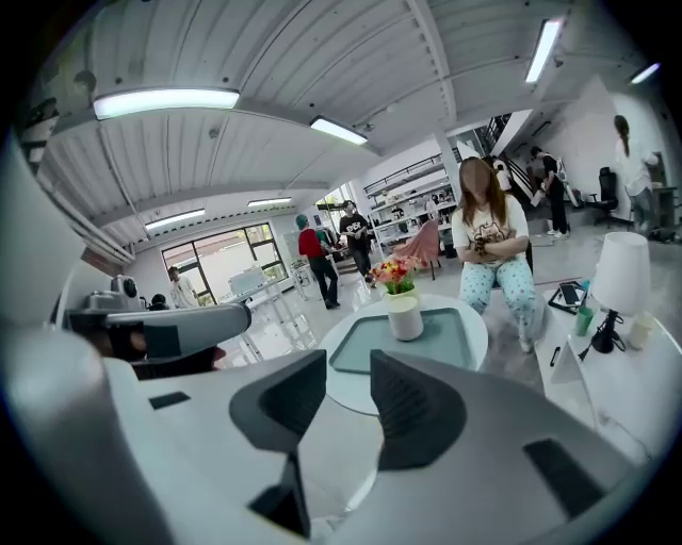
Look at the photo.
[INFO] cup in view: yes
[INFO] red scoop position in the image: not visible
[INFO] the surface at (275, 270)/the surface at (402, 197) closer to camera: the surface at (402, 197)
